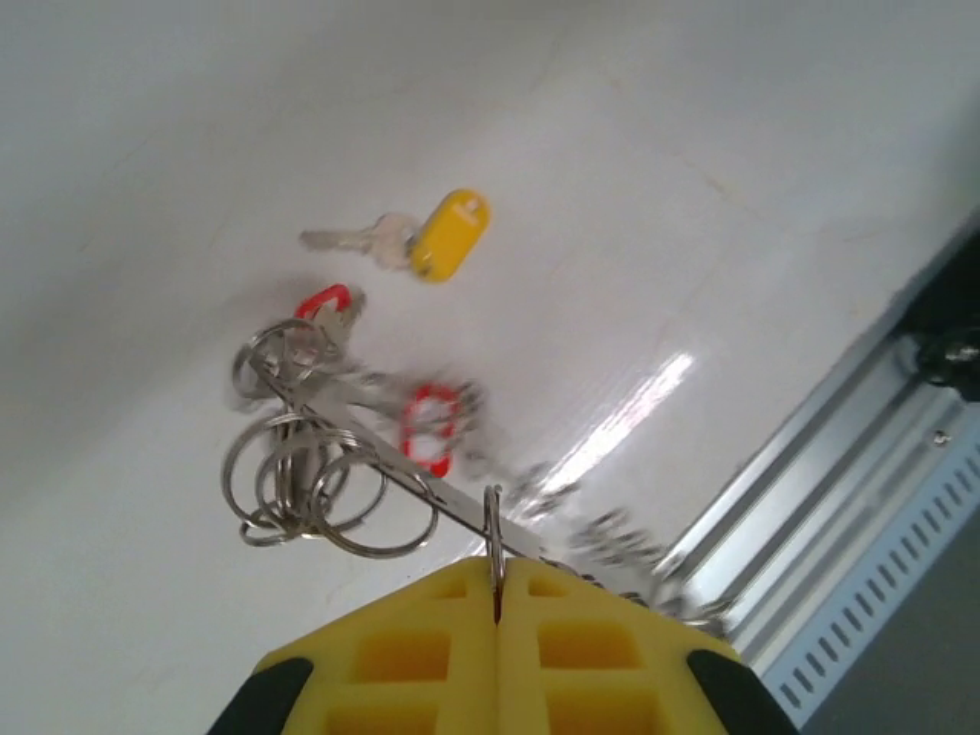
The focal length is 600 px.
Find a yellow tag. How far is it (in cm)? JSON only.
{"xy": [457, 222], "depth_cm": 27.5}
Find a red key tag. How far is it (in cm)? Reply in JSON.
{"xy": [431, 394], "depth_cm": 27.5}
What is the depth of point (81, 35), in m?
0.241
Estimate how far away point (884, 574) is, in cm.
33.9
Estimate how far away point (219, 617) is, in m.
0.251
